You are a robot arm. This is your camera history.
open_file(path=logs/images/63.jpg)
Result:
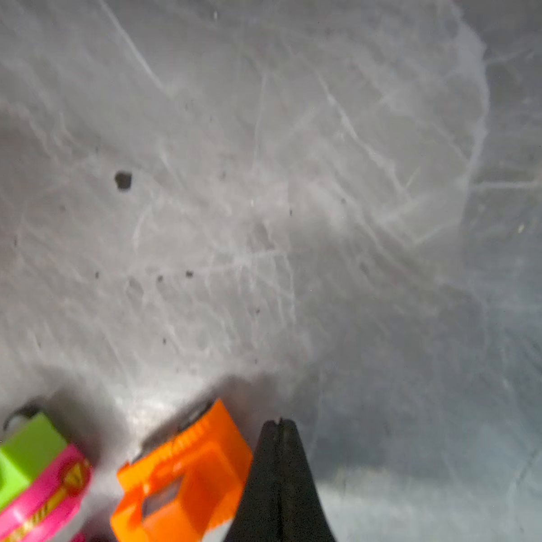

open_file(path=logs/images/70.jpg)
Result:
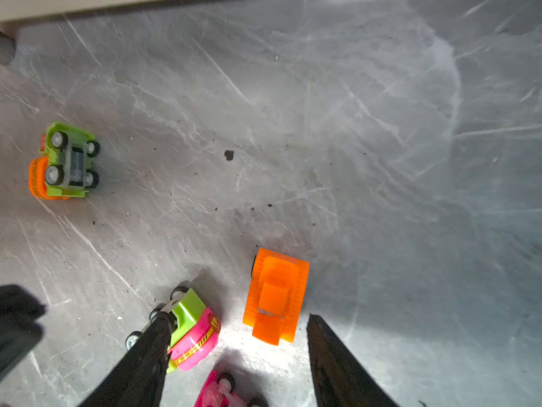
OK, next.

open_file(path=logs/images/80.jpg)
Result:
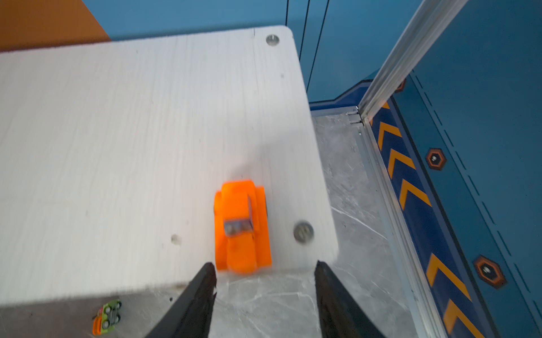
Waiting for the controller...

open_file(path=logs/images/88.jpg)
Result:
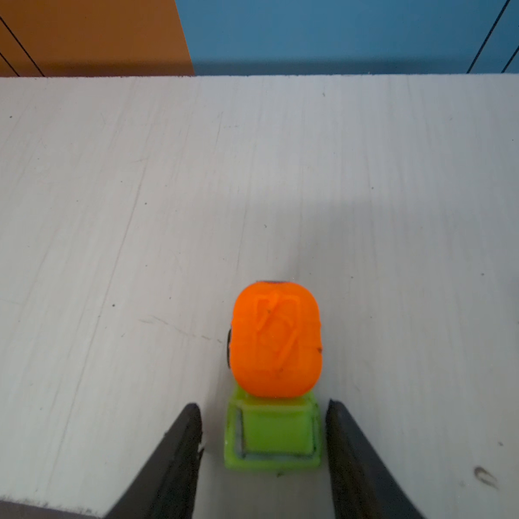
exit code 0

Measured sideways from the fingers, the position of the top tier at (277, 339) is 0.5 cm to the right.
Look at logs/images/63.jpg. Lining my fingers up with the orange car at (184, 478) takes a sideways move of 2.5 cm to the left.
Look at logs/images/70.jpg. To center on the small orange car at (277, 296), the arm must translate right.
